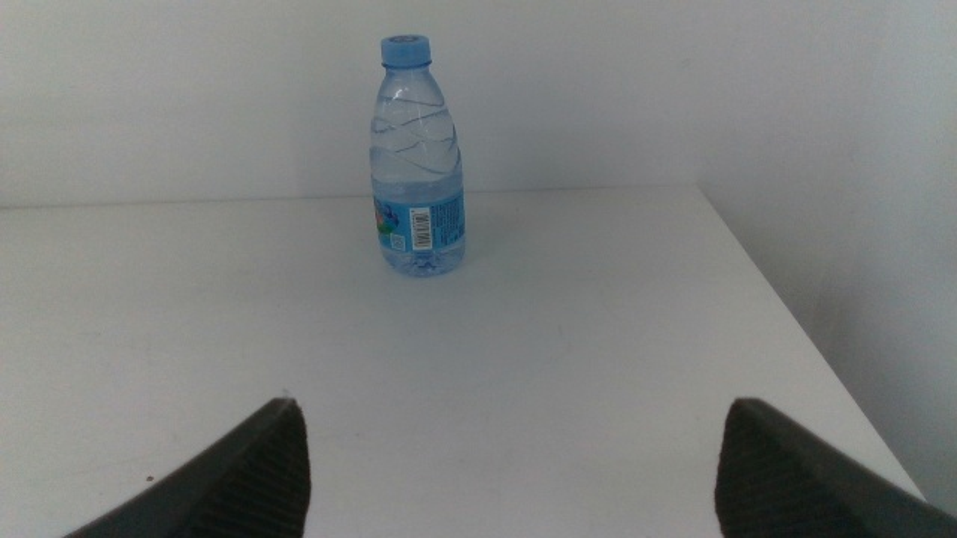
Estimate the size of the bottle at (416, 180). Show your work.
Physical span: about 16.6 cm
Endpoints: (406, 37), (423, 275)
Apparent span = sqrt((423 - 406)^2 + (275 - 37)^2) = 239 px
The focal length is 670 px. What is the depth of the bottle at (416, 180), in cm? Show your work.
Depth = focal length * physical span / apparent span = 670 * 16.6 / 239 = 46.5 cm
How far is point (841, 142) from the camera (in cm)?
62.3
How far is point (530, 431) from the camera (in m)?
0.358
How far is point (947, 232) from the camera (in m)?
0.501
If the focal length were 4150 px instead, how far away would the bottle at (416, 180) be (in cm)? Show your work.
Depth = focal length * physical span / apparent span = 4150 * 16.6 / 239 = 288.2 cm
